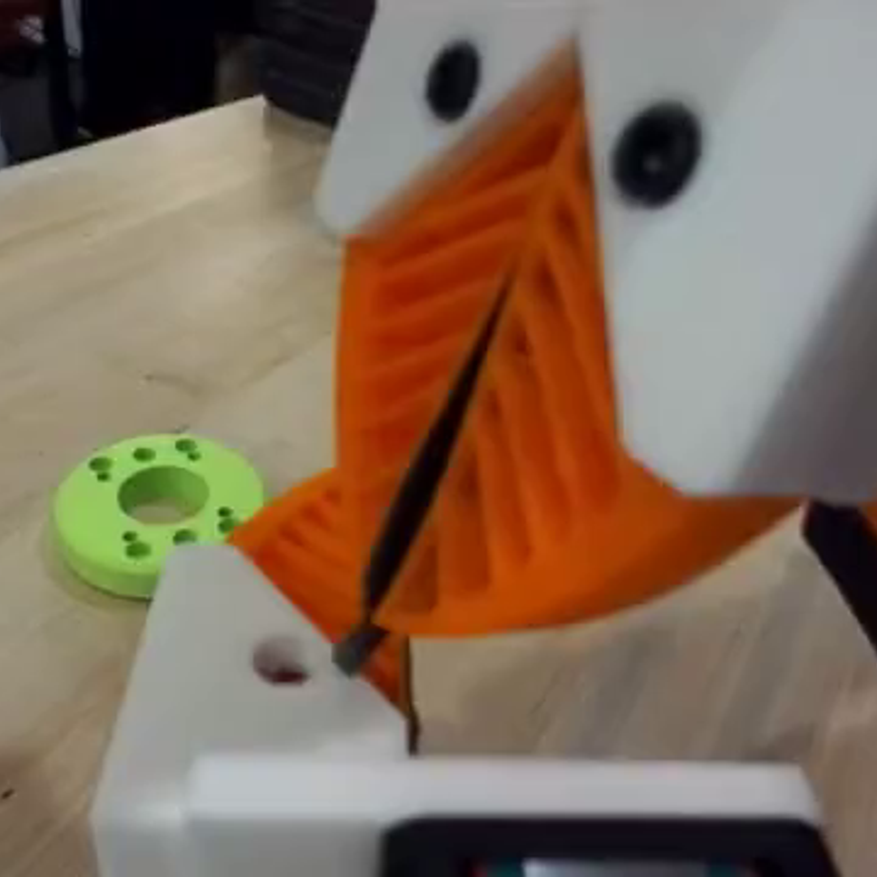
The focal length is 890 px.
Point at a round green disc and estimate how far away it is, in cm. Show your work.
Location: (162, 490)
Opposite edges: (68, 566), (222, 446)
Apparent span = √((222 - 68)² + (566 - 446)²) = 195 px
Actual span ≈ 8.7 cm
Depth = focal length · actual span / apparent span = 890 · 8.7 / 195 = 39.7 cm
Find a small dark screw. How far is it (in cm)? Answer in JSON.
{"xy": [656, 157], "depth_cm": 10.5}
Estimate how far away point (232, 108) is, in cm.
83.8
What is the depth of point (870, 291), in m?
0.092
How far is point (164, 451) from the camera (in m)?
0.407
